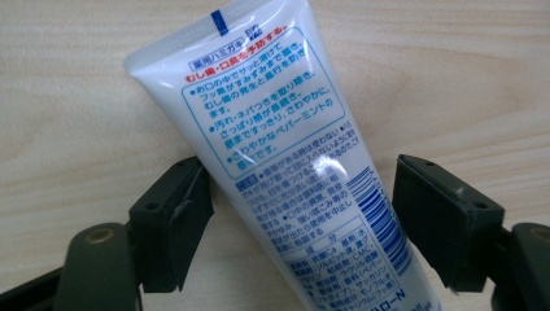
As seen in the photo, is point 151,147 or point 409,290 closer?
point 409,290

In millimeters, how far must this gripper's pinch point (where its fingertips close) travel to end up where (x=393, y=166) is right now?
39

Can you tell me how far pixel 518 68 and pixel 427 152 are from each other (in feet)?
0.17

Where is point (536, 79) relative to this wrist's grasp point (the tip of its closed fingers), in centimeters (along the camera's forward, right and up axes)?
(0.4, 10.0, 3.9)

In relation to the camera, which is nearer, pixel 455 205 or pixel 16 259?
pixel 455 205

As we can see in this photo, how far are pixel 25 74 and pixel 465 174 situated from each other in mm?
167

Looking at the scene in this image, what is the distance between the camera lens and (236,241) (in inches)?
4.26

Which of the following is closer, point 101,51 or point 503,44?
point 101,51

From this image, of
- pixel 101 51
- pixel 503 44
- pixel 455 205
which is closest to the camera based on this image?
pixel 455 205

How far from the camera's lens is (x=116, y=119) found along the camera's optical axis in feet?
0.31

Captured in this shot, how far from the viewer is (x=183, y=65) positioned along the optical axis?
0.224ft

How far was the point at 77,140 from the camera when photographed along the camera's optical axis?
0.10m

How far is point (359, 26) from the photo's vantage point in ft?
0.34

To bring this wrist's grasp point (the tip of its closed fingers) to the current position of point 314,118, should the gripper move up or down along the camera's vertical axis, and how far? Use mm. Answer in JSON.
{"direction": "up", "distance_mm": 18}

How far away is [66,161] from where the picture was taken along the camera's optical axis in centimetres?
9.5

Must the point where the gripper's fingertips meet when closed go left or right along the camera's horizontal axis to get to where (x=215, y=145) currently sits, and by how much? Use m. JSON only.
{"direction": "left", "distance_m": 0.026}

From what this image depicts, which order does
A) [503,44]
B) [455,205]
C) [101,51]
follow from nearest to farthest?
[455,205] < [101,51] < [503,44]

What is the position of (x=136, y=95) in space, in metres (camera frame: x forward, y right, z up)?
(0.096, -0.047, 0.021)

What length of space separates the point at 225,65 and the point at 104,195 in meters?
0.07

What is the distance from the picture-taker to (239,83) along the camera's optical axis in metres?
0.07

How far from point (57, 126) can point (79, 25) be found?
34mm

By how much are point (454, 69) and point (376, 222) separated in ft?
0.25

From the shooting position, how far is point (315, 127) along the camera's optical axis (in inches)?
3.10

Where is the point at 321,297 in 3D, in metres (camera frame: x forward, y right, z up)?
(0.085, 0.014, -0.043)

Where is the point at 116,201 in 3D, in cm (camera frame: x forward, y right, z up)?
(9.9, -5.6, -1.6)

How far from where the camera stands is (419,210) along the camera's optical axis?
8.0 cm
